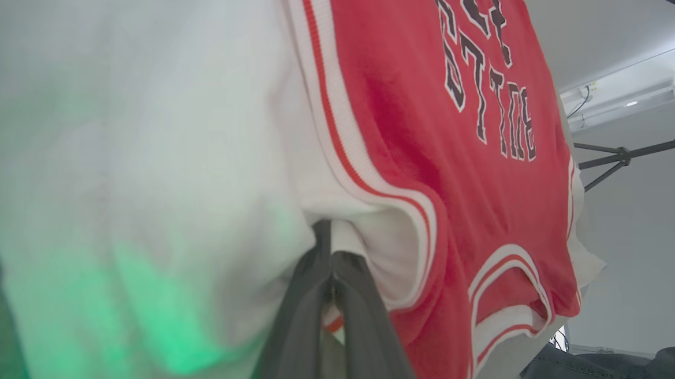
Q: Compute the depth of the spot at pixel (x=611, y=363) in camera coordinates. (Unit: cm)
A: I'd estimate 76cm.
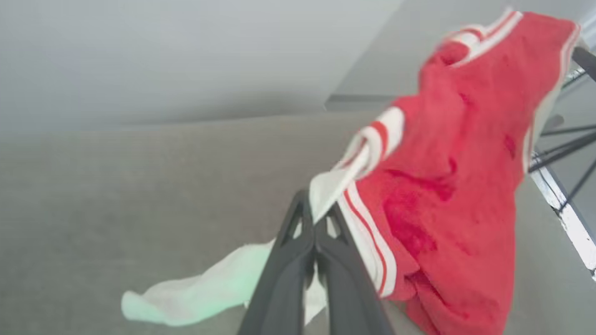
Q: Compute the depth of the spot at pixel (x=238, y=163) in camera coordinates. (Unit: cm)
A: I'd estimate 29cm.
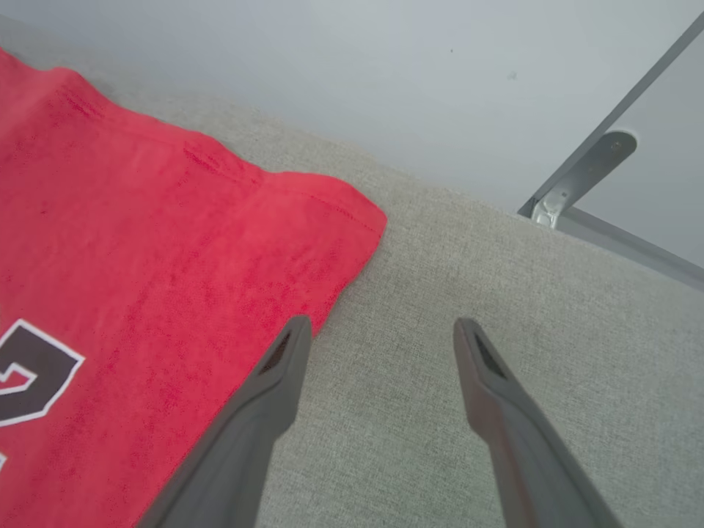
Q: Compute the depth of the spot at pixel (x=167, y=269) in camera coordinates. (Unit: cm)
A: I'd estimate 22cm.
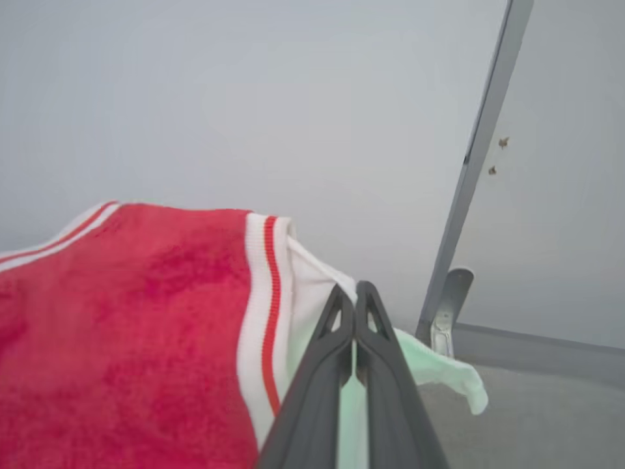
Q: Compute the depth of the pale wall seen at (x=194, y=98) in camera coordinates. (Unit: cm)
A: I'd estimate 31cm.
